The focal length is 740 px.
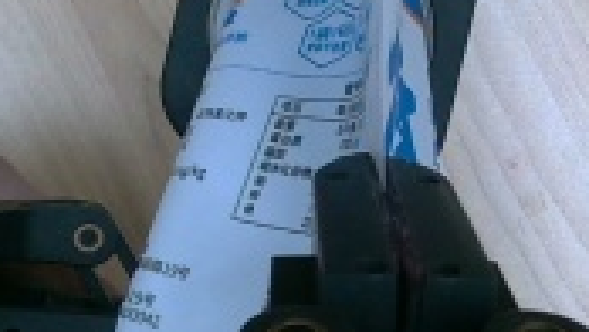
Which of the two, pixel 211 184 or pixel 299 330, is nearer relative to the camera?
pixel 299 330

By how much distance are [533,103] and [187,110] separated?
0.478 feet

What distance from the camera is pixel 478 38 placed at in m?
0.271

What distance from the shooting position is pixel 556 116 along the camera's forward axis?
27.3cm

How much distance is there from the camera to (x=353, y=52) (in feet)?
0.436

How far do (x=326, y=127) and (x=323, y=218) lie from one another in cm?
4.1

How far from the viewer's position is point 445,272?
77 millimetres

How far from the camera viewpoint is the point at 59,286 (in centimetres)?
13.4

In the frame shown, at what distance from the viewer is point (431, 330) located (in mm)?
77

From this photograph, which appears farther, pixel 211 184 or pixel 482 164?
pixel 482 164

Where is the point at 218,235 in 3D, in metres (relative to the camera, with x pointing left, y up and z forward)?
(0.012, -0.011, 0.117)

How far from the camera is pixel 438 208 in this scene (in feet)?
0.297

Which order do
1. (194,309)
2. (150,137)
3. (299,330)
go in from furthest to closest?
(150,137)
(194,309)
(299,330)

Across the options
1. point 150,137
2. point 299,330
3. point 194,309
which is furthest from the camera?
point 150,137

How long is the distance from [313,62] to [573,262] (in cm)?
17.9

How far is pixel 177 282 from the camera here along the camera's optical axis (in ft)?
0.374

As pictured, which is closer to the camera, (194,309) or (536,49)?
(194,309)

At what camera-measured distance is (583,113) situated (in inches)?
10.76

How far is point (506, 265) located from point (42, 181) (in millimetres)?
171

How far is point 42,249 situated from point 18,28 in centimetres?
16.0

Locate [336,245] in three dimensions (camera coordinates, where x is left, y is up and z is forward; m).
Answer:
(-0.005, -0.009, 0.082)

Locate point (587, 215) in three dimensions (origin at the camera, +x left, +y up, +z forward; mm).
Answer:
(-110, -19, 273)

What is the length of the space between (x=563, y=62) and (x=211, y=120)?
0.607ft
